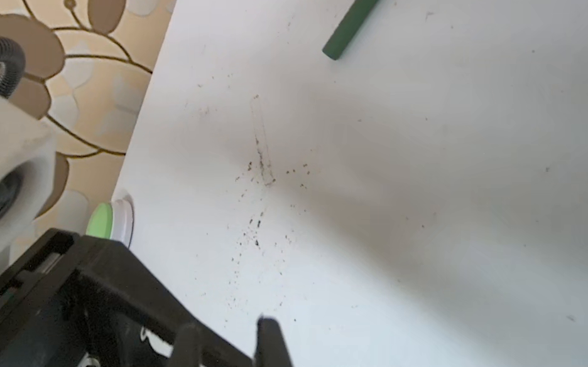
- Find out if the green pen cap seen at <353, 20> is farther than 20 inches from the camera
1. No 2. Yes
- 1
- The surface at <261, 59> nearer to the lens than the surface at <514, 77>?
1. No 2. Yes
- 1
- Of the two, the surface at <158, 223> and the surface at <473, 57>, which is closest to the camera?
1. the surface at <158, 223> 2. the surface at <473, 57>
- 2
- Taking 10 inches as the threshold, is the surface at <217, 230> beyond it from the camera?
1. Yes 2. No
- 1
